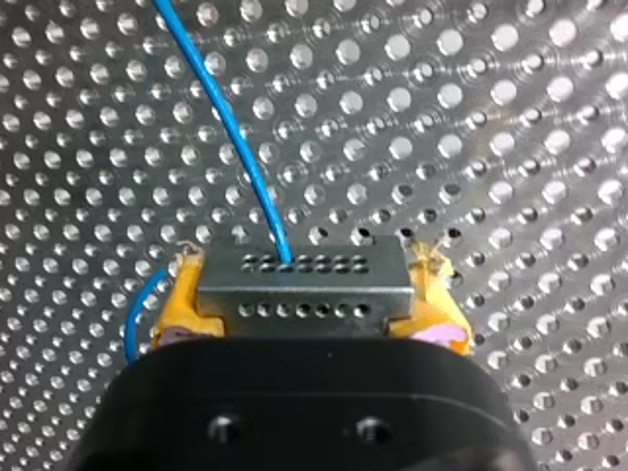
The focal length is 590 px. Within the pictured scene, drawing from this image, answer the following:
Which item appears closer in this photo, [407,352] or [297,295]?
[407,352]

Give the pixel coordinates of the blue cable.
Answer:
(226, 118)

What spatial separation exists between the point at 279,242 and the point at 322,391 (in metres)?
0.053

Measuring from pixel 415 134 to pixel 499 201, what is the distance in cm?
4.4

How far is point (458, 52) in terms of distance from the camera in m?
0.227

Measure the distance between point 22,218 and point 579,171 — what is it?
0.279m

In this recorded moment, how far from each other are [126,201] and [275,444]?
0.813 feet

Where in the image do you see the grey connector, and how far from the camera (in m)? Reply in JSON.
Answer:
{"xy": [303, 295], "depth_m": 0.117}

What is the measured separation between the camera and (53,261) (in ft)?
1.083

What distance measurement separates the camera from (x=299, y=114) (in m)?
0.255

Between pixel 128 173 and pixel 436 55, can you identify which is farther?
pixel 128 173

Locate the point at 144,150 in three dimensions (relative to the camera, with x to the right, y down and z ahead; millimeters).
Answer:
(-82, -41, 283)

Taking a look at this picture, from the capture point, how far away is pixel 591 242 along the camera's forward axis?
0.239 m

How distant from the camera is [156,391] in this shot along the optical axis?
0.261 ft

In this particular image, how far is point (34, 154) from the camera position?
0.991ft

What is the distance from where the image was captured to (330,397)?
7.8 centimetres

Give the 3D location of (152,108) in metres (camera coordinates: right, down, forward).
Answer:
(-0.076, -0.059, 0.274)

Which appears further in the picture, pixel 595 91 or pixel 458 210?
pixel 458 210

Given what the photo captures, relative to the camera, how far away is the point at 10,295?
350 mm
